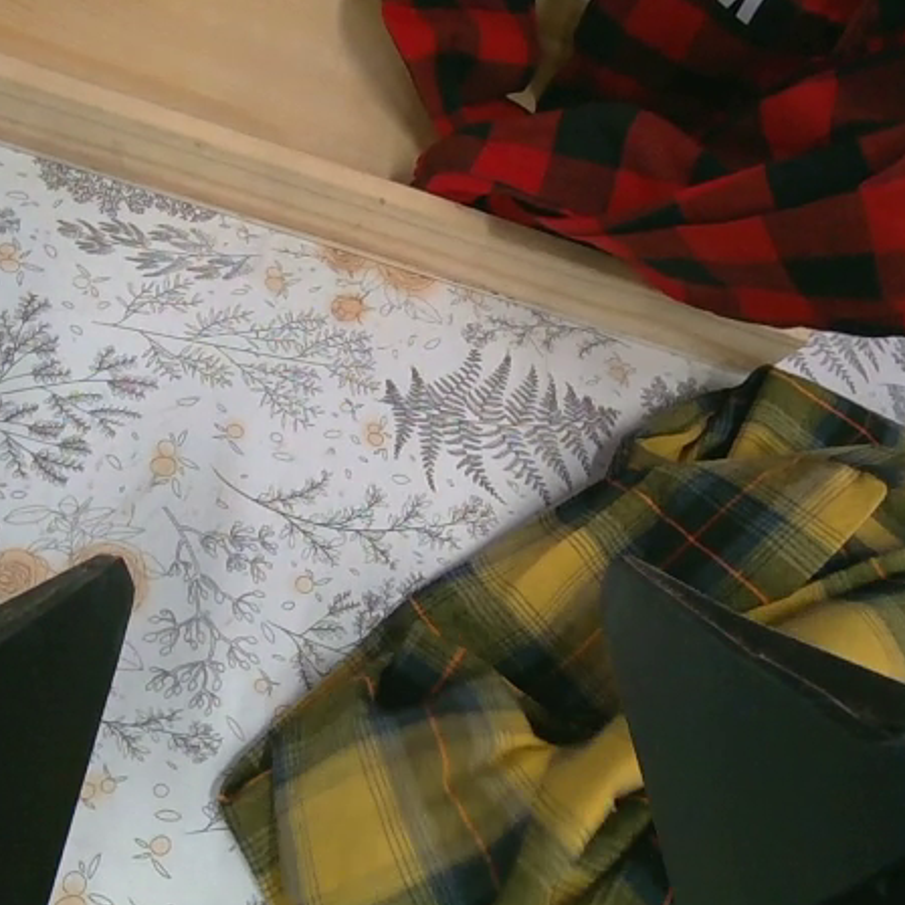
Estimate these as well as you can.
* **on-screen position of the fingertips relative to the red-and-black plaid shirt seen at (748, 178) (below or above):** below
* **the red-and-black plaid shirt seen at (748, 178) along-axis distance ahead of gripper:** 22.6 centimeters
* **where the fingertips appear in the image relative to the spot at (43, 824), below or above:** above
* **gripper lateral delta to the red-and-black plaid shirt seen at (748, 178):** right: 15.9 centimeters
